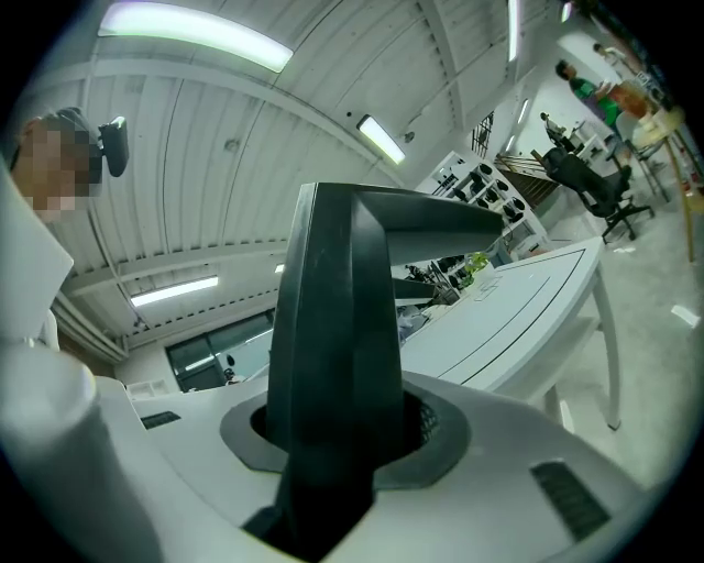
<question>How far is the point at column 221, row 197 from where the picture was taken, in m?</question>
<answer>1.455</answer>
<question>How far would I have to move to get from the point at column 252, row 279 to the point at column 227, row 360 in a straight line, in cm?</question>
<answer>188.0</answer>
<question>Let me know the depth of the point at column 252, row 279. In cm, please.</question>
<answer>317.9</answer>
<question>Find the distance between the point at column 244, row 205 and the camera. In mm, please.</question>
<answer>1747</answer>
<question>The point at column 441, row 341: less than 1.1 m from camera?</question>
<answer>yes</answer>
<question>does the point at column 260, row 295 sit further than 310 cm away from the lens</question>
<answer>yes</answer>
